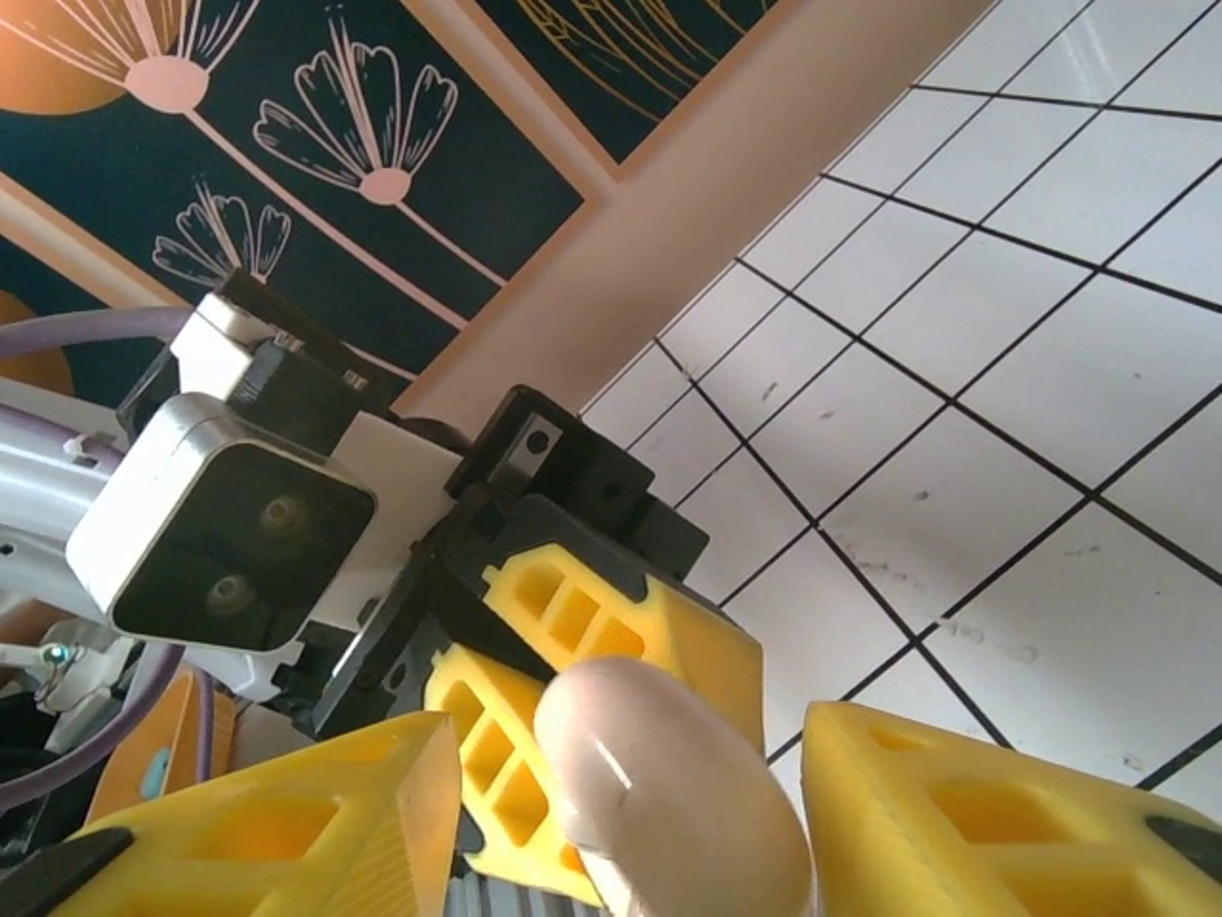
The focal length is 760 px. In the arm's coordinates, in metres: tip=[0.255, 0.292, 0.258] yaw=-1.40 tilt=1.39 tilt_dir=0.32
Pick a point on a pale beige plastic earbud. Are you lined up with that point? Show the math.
Pale beige plastic earbud: pixel (684, 830)
Going straight down, the gripper lands at: (627, 744)
Gap right in the picture ≈ 0.009 m
Gap up in the picture ≈ -0.015 m
Picture right, in the arm's axes = (cos(yaw), sin(yaw)) = (cos(-1.40), sin(-1.40)) = (0.170, -0.985)
Picture up, in the arm's axes = (-sin(yaw), cos(yaw)) = (0.985, 0.170)
Move = gap right × picture right + gap up × picture up = 0.009 × (0.170, -0.985) + (-0.015) × (0.985, 0.170) = (-0.013, -0.011) m
New position = tip + move = (0.255, 0.292) + (-0.013, -0.011) = (0.242, 0.281) m
Length of the move = √((-0.013)² + (-0.011)²) = 0.017 m
Lined up (within 0.02 m)? 0.017 < 0.02, so yes
